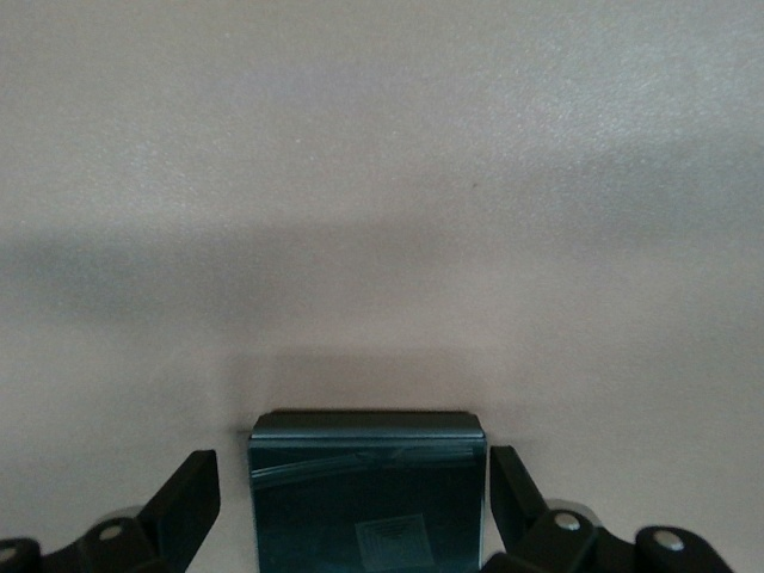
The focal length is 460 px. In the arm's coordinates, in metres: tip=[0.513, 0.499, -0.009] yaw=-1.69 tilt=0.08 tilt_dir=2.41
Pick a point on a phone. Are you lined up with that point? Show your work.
Phone: at (368, 490)
Where the gripper would land: (354, 456)
Offset right in the picture ≈ 0.006 m
Offset up in the picture ≈ 0.005 m, ignoring height (the point only appears below the landing spot because of the viewpoint)
Picture right, in the arm's axes = (cos(yaw), sin(yaw)) = (cos(-1.69), sin(-1.69)) = (-0.119, -0.993)
Picture up, in the arm's axes = (-sin(yaw), cos(yaw)) = (0.993, -0.119)
Move = offset right × picture right + offset up × picture up = 0.006 × (-0.119, -0.993) + 0.005 × (0.993, -0.119) = (0.004, -0.007) m
New position = tip + move = (0.513, 0.499) + (0.004, -0.007) = (0.517, 0.492) m
Distance to move = √(0.004² + (-0.007)²) = 0.008 m
Lined up (within 0.02 m)? 0.008 < 0.02, so yes
